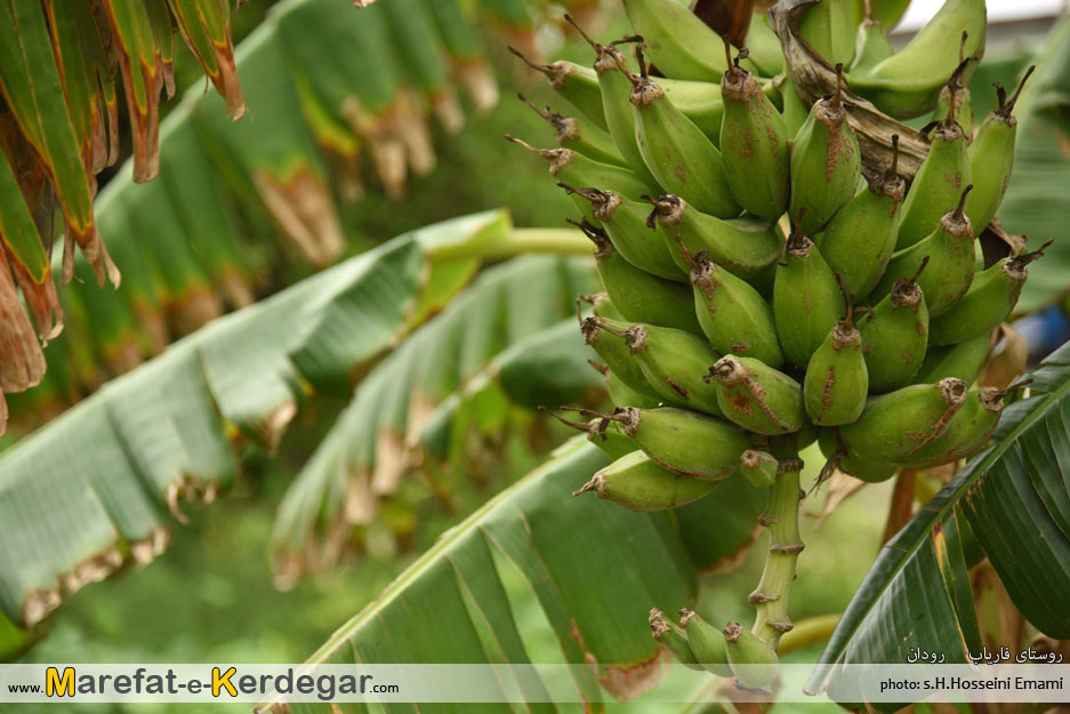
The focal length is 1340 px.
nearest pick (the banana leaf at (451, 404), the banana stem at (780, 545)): the banana stem
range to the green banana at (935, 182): 0.92 m
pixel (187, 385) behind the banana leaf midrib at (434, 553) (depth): 0.26 m
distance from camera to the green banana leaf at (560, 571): 1.20 m
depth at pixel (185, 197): 1.67 m
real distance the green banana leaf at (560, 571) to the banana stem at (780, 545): 0.34 m
